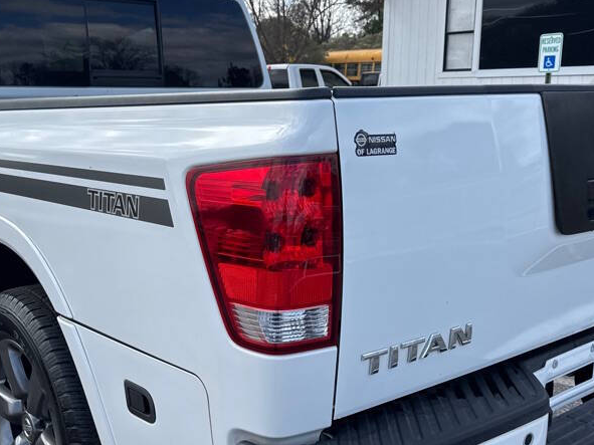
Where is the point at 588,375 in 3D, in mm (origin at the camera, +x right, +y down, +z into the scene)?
(919, 488, 2534)

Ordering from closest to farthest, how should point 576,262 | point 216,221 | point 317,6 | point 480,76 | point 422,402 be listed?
point 216,221 < point 422,402 < point 576,262 < point 480,76 < point 317,6

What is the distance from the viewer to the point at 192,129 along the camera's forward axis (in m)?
1.81

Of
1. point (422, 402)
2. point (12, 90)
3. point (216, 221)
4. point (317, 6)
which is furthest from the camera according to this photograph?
point (317, 6)

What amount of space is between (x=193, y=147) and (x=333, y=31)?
95.1ft

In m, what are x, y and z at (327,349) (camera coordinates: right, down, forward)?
(0.07, 0.28, 1.70)

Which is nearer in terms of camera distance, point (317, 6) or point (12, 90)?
point (12, 90)

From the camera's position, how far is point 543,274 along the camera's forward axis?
2.24m

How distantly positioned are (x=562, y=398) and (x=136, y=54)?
258 centimetres

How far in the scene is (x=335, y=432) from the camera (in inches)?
71.1

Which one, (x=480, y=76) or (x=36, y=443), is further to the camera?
(x=480, y=76)

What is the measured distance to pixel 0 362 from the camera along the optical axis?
8.79ft

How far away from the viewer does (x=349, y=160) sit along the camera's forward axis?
1.70 meters

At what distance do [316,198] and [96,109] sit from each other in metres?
0.84

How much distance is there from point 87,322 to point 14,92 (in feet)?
5.85

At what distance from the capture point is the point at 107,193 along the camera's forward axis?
196 centimetres

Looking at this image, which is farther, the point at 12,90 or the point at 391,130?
the point at 12,90

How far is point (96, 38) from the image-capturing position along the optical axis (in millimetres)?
3723

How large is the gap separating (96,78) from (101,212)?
1.93 m

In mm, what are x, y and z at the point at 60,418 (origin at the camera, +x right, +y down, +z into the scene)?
(-709, 590, 2217)

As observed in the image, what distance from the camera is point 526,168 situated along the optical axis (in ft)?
6.96

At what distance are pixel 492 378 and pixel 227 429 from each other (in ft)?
2.73

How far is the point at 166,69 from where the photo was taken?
3969mm
